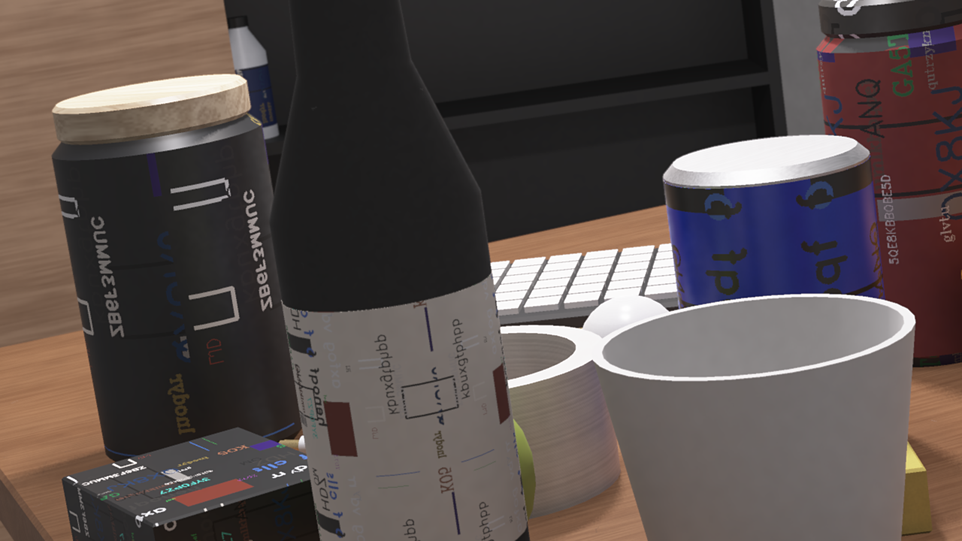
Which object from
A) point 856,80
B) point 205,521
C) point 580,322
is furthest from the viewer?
point 580,322

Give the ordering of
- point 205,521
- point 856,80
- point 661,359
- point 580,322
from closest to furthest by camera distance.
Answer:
point 661,359, point 205,521, point 856,80, point 580,322

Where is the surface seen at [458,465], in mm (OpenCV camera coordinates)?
(-6, 54, 582)

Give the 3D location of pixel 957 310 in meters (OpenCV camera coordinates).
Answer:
(0.191, 0.016, 0.849)

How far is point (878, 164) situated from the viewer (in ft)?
2.765

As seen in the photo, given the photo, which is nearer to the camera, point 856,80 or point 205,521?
point 205,521

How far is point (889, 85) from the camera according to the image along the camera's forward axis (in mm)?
833

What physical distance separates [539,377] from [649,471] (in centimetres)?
15.8

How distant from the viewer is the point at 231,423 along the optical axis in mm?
852

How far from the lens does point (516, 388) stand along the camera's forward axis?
733 millimetres

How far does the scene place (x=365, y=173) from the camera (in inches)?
22.33

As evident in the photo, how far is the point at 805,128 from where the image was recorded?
4841mm

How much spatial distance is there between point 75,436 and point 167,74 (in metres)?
1.035

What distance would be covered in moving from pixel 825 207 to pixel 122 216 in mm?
280

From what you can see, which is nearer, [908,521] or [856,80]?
[908,521]

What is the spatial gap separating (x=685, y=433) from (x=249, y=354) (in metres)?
0.320

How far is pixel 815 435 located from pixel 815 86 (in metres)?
4.307

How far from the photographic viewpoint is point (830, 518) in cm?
57.4

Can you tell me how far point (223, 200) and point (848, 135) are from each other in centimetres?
25.1

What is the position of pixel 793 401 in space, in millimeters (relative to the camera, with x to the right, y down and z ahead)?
(82, 35, 559)

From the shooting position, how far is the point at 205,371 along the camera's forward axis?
2.773 ft

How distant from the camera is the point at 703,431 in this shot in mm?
567
